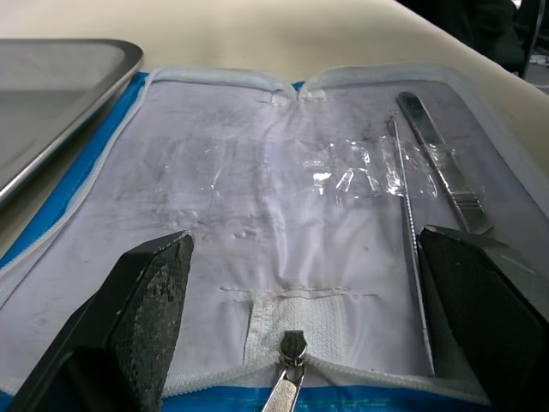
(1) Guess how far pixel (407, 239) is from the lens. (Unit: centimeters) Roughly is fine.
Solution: Along the camera's viewing axis, pixel (407, 239) is 10 cm out.
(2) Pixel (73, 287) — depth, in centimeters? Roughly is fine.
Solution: The distance from the camera to pixel (73, 287) is 10 cm.
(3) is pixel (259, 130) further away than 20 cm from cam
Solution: no
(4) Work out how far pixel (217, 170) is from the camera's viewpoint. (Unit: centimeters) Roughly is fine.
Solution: Measured from the camera, pixel (217, 170) is 13 cm away.
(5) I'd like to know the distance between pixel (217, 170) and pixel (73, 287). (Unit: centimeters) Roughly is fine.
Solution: The Euclidean distance from pixel (217, 170) to pixel (73, 287) measures 6 cm.
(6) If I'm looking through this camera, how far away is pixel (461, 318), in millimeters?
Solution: The camera sees pixel (461, 318) at a depth of 76 mm.
